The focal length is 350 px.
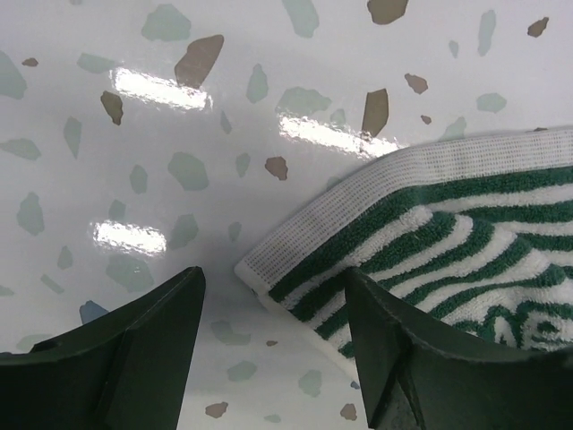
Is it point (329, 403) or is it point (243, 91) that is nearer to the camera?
point (243, 91)

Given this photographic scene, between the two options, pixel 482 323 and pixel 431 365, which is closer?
pixel 431 365

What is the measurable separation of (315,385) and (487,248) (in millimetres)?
103

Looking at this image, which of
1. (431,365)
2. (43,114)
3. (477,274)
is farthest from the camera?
(477,274)

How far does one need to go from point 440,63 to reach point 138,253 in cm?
15.0

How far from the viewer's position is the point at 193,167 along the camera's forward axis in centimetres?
14.2

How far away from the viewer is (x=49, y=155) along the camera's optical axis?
13.4 centimetres

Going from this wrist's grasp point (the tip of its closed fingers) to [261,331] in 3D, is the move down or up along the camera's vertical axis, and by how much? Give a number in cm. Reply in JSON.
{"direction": "down", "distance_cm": 2.8}

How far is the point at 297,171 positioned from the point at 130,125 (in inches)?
2.71

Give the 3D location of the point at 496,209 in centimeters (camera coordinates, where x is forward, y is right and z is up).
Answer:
(16.1, 9.5, 0.4)

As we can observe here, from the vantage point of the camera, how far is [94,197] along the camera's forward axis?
0.14 metres

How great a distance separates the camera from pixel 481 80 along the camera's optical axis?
0.15 metres

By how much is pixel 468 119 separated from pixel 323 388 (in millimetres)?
143

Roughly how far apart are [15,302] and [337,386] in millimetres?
150

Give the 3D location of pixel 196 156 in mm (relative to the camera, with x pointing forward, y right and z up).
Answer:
(141, -39, 25)

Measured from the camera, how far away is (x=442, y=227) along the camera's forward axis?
147mm

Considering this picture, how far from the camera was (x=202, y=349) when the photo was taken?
159mm

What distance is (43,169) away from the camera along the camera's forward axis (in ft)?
0.44

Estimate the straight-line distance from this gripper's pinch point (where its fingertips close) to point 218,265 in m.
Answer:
0.03

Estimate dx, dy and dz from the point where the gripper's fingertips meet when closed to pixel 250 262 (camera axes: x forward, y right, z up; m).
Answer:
(0.005, -0.010, 0.005)

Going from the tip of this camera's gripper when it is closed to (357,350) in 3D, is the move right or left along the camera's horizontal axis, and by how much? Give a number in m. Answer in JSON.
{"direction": "right", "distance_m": 0.031}

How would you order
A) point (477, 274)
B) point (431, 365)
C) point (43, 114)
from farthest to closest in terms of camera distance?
point (477, 274)
point (43, 114)
point (431, 365)

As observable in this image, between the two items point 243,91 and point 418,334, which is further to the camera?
point 243,91

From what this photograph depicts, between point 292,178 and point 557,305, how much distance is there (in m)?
0.13

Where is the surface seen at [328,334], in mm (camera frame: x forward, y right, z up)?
(166, 17, -55)

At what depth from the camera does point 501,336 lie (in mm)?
169

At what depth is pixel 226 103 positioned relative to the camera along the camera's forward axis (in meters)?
0.14
